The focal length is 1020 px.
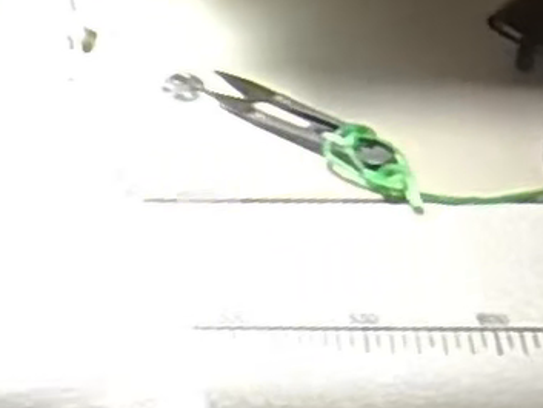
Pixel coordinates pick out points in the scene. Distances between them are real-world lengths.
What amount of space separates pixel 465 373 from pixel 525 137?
0.425 ft

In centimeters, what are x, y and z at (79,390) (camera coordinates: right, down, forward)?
(-7.0, 6.7, 36.6)

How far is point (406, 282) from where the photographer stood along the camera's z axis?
1.324 feet

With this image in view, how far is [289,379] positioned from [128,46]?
19.4 centimetres

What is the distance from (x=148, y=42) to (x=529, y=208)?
0.20 meters

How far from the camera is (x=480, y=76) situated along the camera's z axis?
48.9 centimetres

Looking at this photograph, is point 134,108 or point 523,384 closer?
point 523,384

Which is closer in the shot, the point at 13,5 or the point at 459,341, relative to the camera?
the point at 459,341

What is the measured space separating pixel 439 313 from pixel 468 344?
16mm

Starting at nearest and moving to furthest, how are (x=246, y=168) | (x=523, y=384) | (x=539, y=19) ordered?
1. (x=523, y=384)
2. (x=246, y=168)
3. (x=539, y=19)

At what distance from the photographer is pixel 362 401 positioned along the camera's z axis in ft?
1.23

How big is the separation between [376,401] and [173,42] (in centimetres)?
21.3

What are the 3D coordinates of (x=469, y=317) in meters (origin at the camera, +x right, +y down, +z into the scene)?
(0.076, 0.044, 0.393)

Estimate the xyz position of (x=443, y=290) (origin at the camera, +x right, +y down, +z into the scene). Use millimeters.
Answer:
(68, 34, 402)

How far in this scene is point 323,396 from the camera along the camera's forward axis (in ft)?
1.23

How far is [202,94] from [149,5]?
0.07 m

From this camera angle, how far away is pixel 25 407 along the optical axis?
0.37 m

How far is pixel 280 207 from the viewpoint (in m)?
0.43

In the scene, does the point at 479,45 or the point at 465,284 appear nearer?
the point at 465,284

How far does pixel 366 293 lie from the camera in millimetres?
400

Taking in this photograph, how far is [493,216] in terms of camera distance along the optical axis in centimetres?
42.5

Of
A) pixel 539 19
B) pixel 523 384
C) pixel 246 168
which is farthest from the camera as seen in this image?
pixel 539 19

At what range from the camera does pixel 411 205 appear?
42.9 cm
